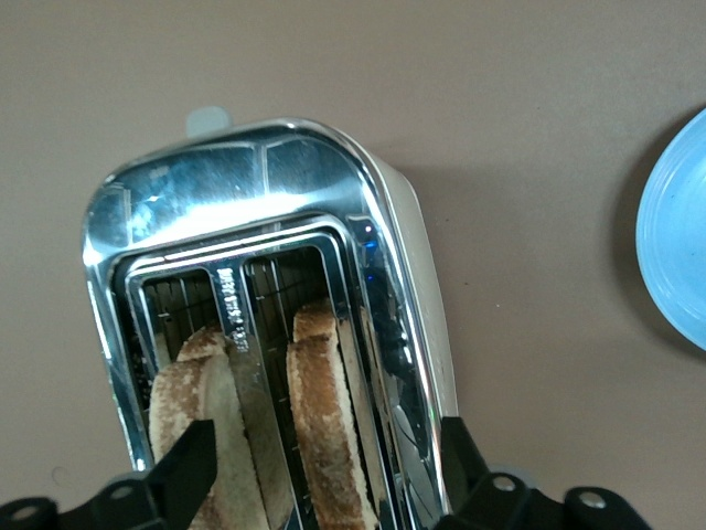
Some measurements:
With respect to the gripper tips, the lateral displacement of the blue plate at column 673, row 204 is 23.0 cm right.
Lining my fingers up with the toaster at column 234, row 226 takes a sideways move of 4.1 cm left.
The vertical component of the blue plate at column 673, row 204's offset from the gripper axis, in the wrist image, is 9.5 cm up.
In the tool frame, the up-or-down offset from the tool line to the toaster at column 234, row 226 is 7.8 cm up.
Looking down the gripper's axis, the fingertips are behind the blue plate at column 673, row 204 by 13.9 cm.
